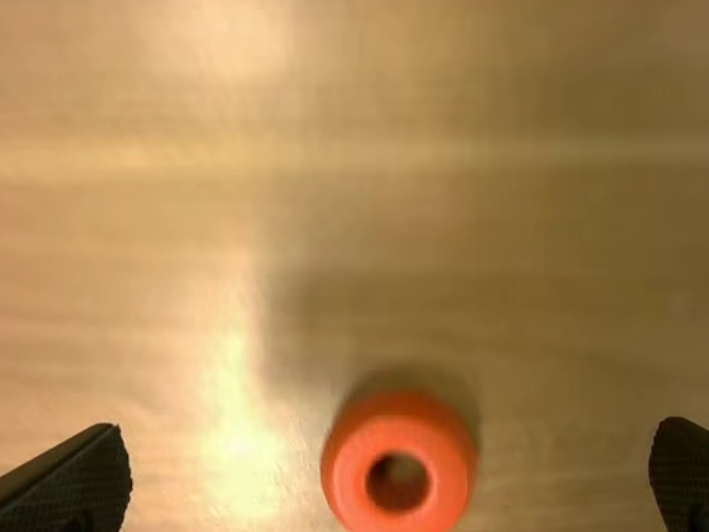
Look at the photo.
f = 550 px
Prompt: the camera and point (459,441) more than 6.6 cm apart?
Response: Yes.

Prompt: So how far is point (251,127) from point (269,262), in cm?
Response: ~4.0 cm.

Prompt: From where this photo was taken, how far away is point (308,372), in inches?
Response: ~6.6 in.

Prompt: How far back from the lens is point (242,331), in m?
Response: ~0.167 m.

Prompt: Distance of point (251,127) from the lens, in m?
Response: ~0.161 m.

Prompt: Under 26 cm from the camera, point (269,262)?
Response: Yes.

